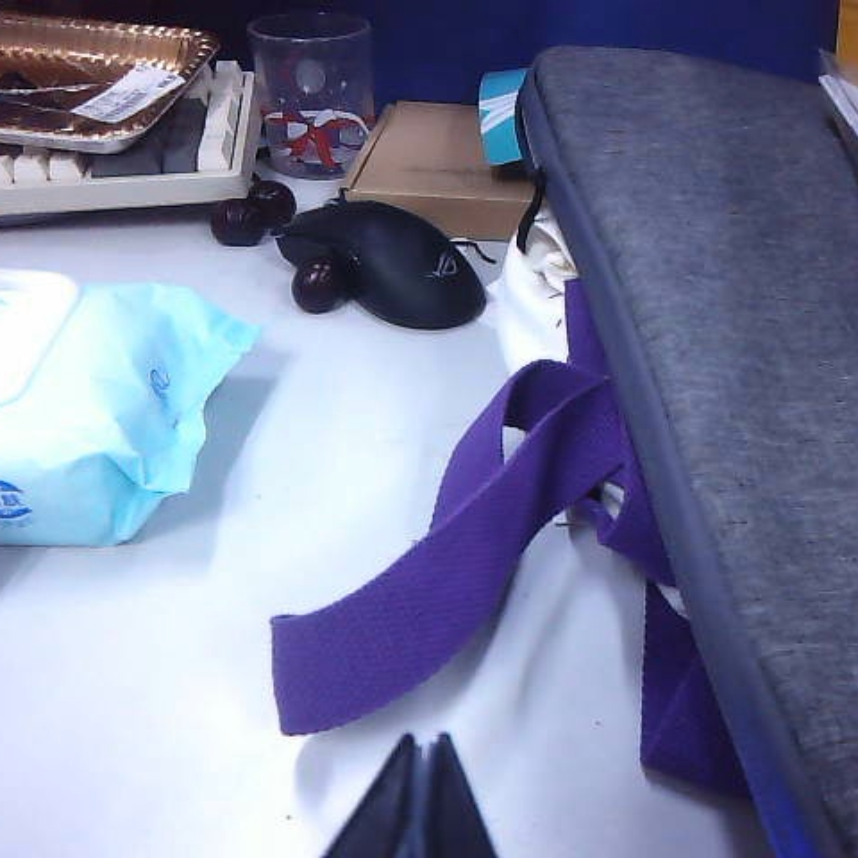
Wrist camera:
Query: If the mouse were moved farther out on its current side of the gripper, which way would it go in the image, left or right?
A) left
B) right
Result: A
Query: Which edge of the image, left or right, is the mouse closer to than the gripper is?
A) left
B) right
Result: A
